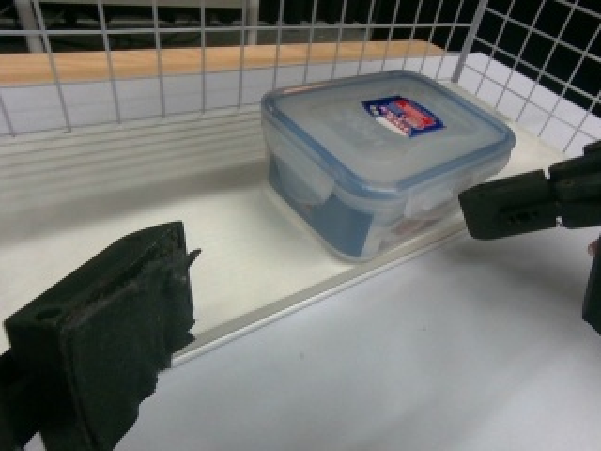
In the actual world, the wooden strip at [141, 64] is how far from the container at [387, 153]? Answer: 260 mm
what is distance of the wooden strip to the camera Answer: 335 mm
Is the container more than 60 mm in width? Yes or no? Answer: yes
